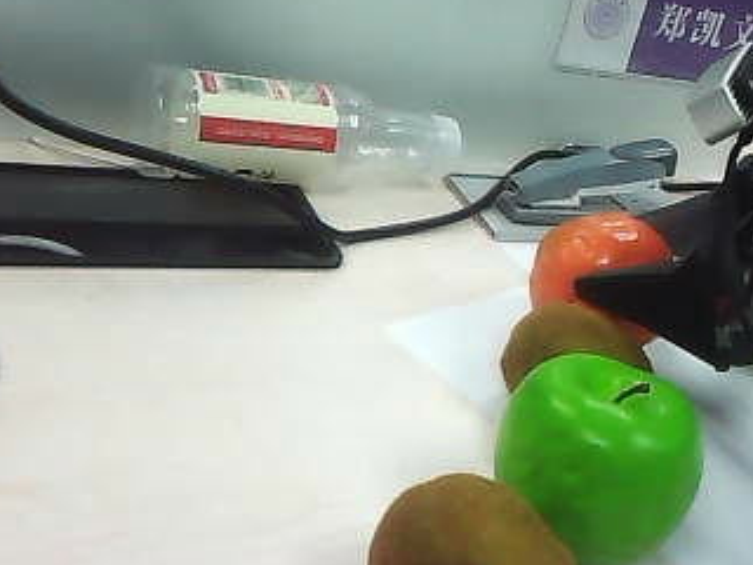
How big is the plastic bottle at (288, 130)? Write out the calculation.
Real size ≈ 19.6 cm
Opposite edges: (153, 113), (459, 152)
Size in pixels = √((459 - 153)² + (152 - 113)²) = 308 px
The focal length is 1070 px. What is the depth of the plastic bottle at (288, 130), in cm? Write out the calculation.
Depth = focal length · real size / size in pixels = 1070 · 19.6 / 308 = 68.1 cm
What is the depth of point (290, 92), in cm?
63.7
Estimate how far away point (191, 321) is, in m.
0.509
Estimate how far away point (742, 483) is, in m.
0.499
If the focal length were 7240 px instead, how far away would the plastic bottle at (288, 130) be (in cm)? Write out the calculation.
Depth = focal length · real size / size in pixels = 7240 · 19.6 / 308 = 460.7 cm
